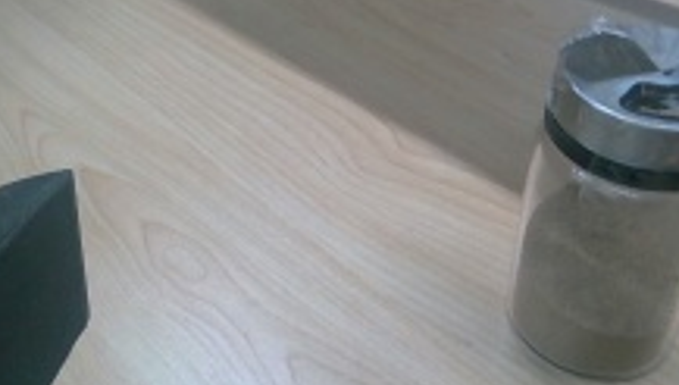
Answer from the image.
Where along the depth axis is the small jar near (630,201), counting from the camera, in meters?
roughly 0.214 m

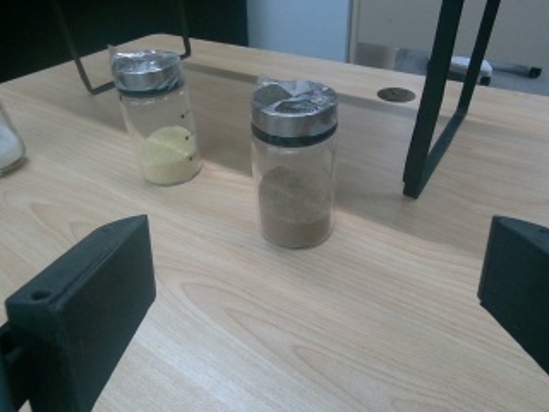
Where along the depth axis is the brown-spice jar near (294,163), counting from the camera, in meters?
roughly 0.278 m

